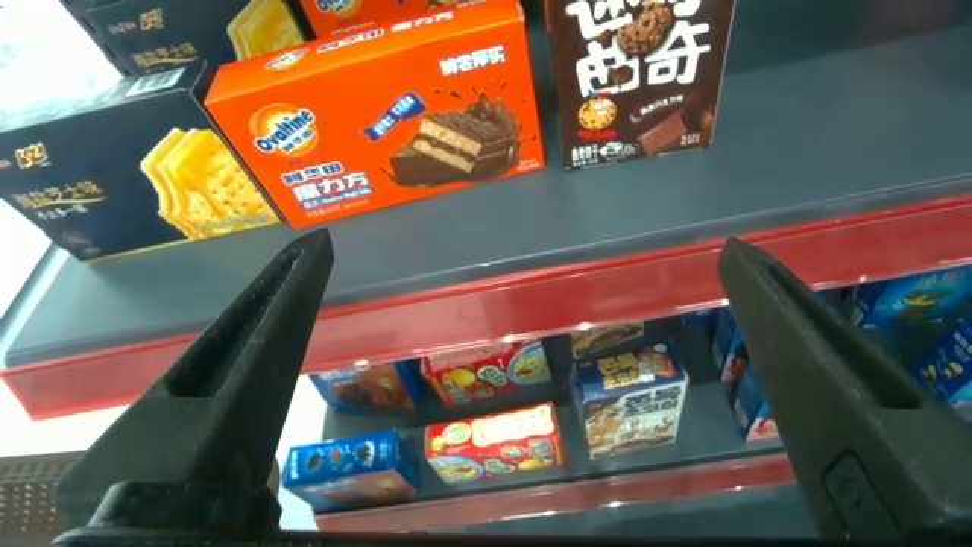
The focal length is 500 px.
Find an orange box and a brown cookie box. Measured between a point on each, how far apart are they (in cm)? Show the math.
Orange box: pixel (375, 119), depth ~ 27.8 cm
Brown cookie box: pixel (640, 47), depth ~ 25.5 cm
Gap in the image plane ~ 14.5 cm
Depth gap = 27.8 - 25.5 = 2.3 cm
Distance = sqrt(gap in the image plane**2 + depth gap**2) = sqrt(14.5**2 + 2.3**2) = 14.7 cm
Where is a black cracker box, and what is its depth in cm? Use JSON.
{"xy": [123, 175], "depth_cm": 30.8}
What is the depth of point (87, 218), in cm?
33.5
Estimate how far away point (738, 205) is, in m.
0.27
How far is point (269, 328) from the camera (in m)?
0.09
